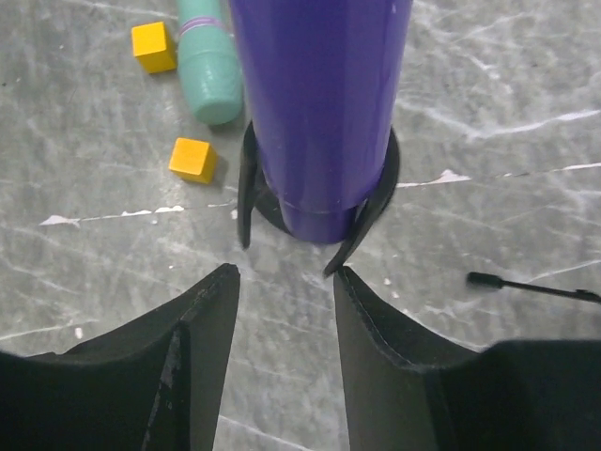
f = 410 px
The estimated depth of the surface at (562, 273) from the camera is 28.7 cm.
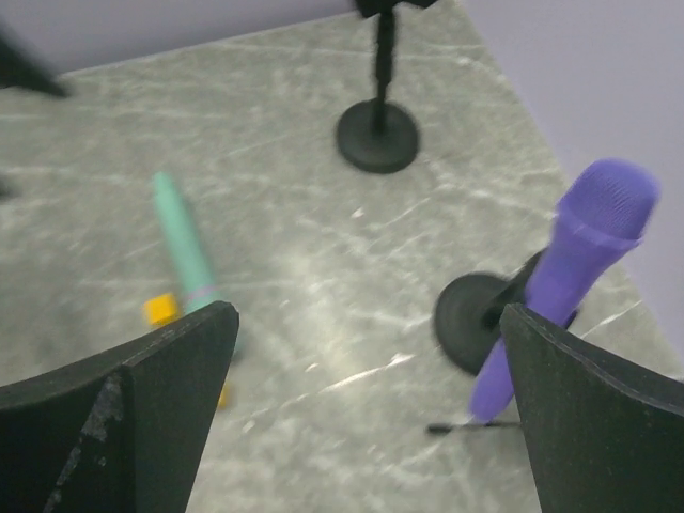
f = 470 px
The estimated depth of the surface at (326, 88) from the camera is 63.5 cm.
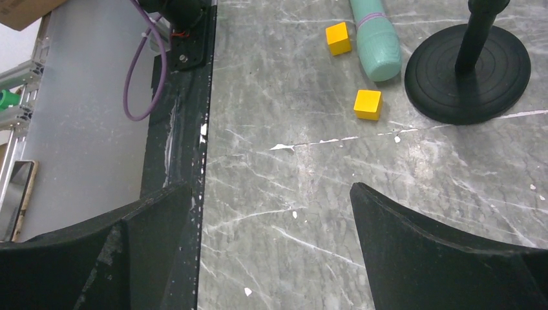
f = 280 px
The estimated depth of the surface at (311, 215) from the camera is 32.2 cm.
